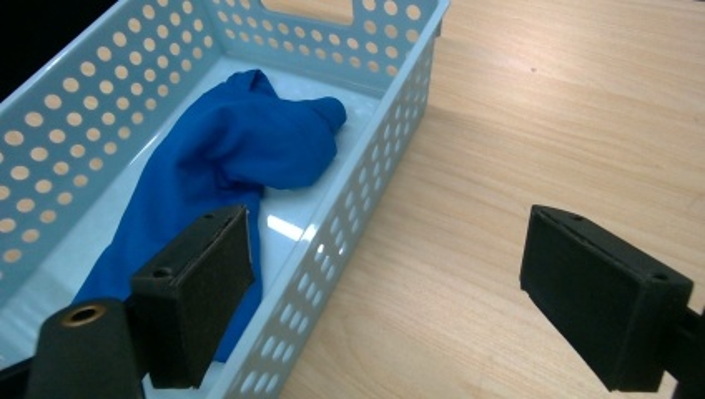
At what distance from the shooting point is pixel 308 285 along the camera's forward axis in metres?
0.166

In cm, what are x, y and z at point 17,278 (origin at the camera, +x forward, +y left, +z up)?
(23.4, 21.8, -5.2)

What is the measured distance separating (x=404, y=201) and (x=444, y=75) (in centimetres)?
11.4

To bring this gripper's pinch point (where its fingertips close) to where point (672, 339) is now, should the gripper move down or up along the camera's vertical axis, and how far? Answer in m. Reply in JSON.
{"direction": "down", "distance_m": 0.018}

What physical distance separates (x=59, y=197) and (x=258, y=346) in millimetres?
200

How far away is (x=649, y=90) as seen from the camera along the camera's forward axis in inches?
9.70

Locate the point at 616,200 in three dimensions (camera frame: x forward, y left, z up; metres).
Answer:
(0.213, -0.157, -0.001)

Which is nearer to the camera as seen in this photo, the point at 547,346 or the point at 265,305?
the point at 265,305

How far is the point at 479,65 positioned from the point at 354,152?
0.589 ft

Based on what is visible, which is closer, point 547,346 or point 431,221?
point 547,346

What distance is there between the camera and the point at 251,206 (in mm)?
231

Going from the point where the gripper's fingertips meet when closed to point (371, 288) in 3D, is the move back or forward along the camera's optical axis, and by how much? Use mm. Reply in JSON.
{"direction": "forward", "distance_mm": 96}

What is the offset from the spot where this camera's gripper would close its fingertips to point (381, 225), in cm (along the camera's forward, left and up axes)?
(11.4, -1.0, -1.0)

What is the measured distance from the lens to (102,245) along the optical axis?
0.808ft

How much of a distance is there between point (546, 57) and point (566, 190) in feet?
0.384

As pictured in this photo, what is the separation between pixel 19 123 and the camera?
0.210m

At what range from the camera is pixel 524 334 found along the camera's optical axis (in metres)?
0.186

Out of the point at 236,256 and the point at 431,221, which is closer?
the point at 236,256

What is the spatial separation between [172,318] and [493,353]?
0.170m

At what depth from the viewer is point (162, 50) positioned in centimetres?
27.2

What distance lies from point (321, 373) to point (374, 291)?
0.169 feet

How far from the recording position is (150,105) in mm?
276

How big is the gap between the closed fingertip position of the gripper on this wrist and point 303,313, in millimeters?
85

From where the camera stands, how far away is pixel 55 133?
0.227 m

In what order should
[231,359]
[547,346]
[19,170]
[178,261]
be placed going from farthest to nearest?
1. [19,170]
2. [547,346]
3. [231,359]
4. [178,261]

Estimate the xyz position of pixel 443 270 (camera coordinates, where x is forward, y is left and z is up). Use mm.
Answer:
(208, -52, -41)

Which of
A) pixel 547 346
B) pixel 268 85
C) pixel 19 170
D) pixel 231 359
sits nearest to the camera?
pixel 231 359
